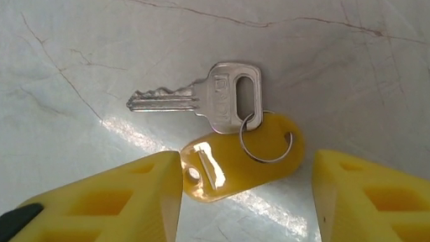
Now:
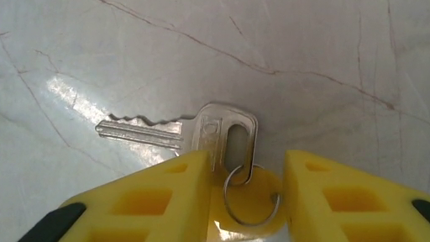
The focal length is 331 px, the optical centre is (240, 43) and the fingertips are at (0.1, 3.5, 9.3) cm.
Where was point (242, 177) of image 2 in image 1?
[255, 123]
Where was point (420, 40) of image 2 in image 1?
out of view
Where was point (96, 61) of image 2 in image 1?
[118, 48]
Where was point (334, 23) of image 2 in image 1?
out of view
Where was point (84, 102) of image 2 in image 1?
[114, 85]
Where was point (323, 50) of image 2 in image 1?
out of view
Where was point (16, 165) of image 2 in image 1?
[69, 150]
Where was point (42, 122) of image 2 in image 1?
[84, 109]
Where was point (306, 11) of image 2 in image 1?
out of view
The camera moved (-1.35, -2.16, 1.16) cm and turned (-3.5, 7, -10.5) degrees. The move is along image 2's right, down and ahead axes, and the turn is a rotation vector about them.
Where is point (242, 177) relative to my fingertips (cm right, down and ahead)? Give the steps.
Match in image 1: (255, 123)
Lens distortion: small
Without the rotation = (255, 123) rotated by (3.5, -7, 10.5) degrees = (202, 100)
Shift in y = 100 - 177 = -77 px
Pixels from centre = 100 - 43 = 57 px
Depth = (focal length × move down - pixels from centre × move ahead) / shift = (331 × (-2.16) - 57 × 1.16) / (-77) = (-714.96 - 66.12) / (-77) = -781.08 / (-77) = 10.1 cm
Right of the camera = (x - centre x) × depth / focal length = (242 - 240) × 10.1 / 331 = 0.1 cm
Down from the camera = (y - centre y) × depth / focal length = (177 - 43) × 10.1 / 331 = 4.1 cm
Offset = (right, down, depth) - fingertips = (0.1, 4.1, 10.1) - (0.1, 3.5, 9.3) = (0.0, 0.6, 0.8) cm
Would closing now pinch that exact spot? yes
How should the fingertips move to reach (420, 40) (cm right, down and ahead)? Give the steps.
Match in image 1: out of view, so can't triangulate
Estimated depth ≈ 9.6 cm
Right of the camera = (x - centre x) × depth / focal length = (420 - 240) × 9.6 / 331 = 5.2 cm
Down from the camera = (y - centre y) × depth / focal length = (40 - 43) × 9.6 / 331 = -0.1 cm
Offset = (right, down, depth) - fingertips = (5.2, -0.1, 9.6) - (0.1, 3.5, 9.3) = (5.1, -3.6, 0.3) cm
Would closing now pinch that exact spot? no
